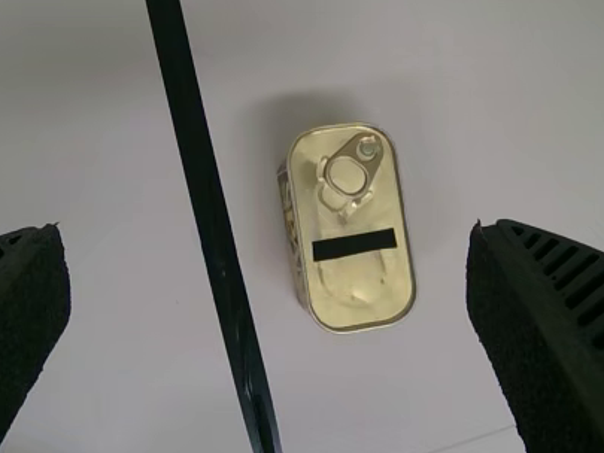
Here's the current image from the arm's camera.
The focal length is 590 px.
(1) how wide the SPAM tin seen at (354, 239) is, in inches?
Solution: 2.3
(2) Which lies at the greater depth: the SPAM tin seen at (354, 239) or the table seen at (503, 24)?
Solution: table
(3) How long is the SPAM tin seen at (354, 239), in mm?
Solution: 101
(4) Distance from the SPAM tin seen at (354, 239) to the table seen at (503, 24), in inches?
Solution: 7.0
